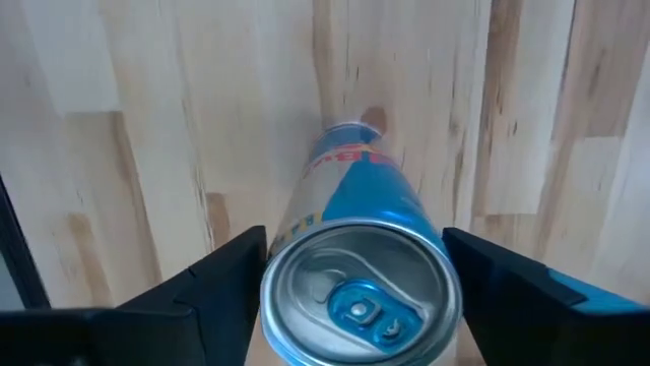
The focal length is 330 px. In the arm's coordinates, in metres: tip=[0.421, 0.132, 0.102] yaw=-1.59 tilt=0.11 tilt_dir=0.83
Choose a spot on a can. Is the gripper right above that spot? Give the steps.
Can: at (362, 305)
Where the gripper would land: (362, 241)
Offset right in the picture: about 0.000 m
Offset up in the picture: about -0.004 m
Picture right, in the arm's axes = (cos(yaw), sin(yaw)) = (cos(-1.59), sin(-1.59)) = (-0.019, -1.000)
Picture up, in the arm's axes = (-sin(yaw), cos(yaw)) = (1.000, -0.019)
Move = offset right * picture right + offset up * picture up = 0.000 * (-0.019, -1.000) + (-0.004) * (1.000, -0.019) = (-0.004, 0.000) m
New position = tip + move = (0.421, 0.132) + (-0.004, 0.000) = (0.417, 0.132) m
Length of the move = sqrt((-0.004)^2 + 0.000^2) = 0.004 m
Lined up (within 0.02 m)? 0.004 < 0.02, so yes
